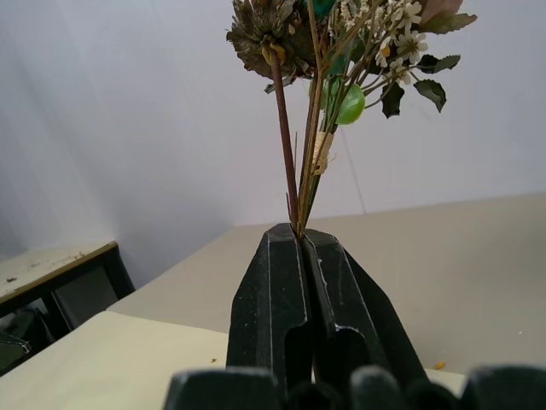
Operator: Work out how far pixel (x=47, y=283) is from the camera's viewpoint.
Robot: 1070 mm.
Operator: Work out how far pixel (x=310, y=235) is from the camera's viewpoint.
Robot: 84 mm.
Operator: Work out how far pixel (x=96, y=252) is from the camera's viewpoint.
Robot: 1209 mm.
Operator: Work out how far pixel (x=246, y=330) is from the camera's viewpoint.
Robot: 61 mm.
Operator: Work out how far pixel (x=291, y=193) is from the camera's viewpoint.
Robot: 102 mm.
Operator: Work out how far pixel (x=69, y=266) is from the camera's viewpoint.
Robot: 1133 mm.
